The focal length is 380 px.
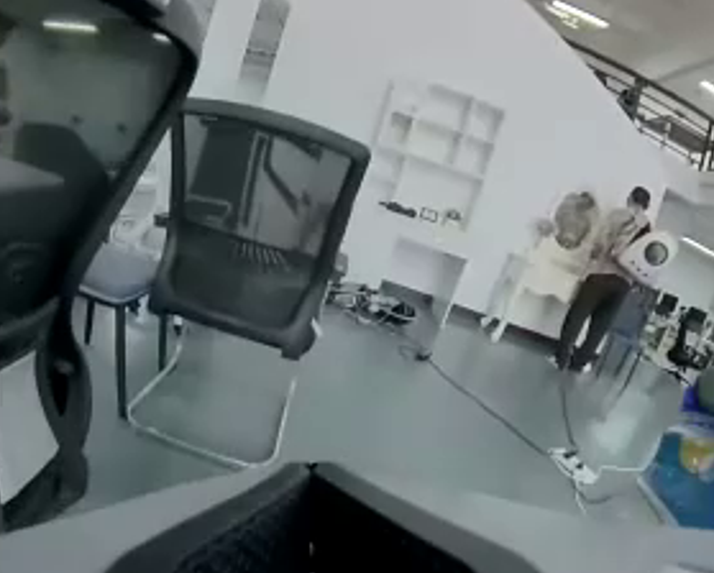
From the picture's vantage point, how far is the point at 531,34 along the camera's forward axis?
299.7 cm

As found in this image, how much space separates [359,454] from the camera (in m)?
1.342

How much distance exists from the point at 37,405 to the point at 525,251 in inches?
145.16

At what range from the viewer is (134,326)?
1588 millimetres

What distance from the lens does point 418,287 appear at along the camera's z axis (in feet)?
11.986

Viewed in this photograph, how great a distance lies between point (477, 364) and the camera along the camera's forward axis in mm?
2583

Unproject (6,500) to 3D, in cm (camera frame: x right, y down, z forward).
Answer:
(-35.2, 22.8, 27.3)

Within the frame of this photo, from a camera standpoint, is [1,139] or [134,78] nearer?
[1,139]

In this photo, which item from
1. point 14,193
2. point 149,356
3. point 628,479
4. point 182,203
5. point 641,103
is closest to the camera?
point 14,193

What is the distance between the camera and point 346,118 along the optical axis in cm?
322.9

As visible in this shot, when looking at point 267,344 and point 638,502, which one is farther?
point 638,502

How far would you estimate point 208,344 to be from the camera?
1.677m

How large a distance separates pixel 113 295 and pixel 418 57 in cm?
319.8

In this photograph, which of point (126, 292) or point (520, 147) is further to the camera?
point (520, 147)

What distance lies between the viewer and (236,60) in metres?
2.438

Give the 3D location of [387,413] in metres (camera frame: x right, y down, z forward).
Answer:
(0.140, 0.555, 1.661)

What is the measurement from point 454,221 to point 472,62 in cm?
141.7

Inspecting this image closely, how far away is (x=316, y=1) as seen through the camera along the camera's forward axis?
3.008m

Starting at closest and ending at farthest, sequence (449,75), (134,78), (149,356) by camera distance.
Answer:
(134,78)
(149,356)
(449,75)

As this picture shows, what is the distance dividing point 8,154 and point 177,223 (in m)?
0.758

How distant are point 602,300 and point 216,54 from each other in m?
3.585

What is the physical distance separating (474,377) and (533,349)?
137.3cm

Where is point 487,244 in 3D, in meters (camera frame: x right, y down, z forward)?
(1.199, -0.382, 3.494)
